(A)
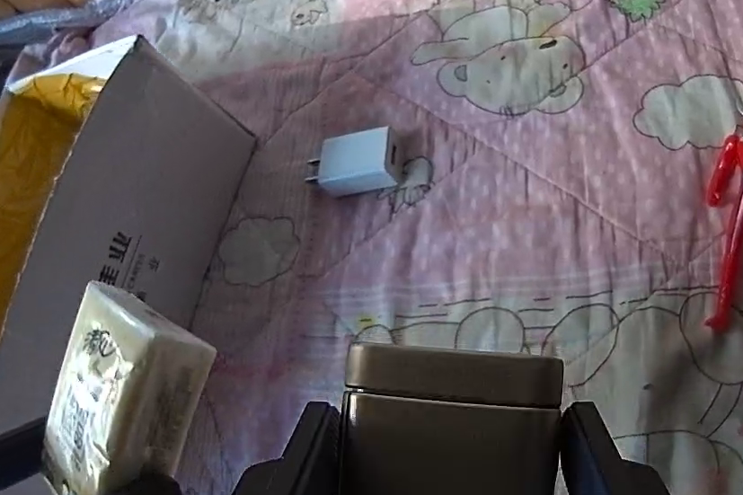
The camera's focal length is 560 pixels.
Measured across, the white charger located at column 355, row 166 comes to 3.6 cm.
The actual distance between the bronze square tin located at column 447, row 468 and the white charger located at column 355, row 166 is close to 21.3 cm.
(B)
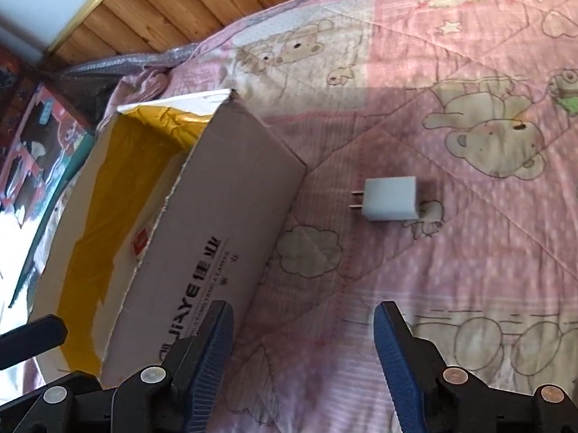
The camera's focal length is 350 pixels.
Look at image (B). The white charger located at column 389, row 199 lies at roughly 25.4 cm from the camera.
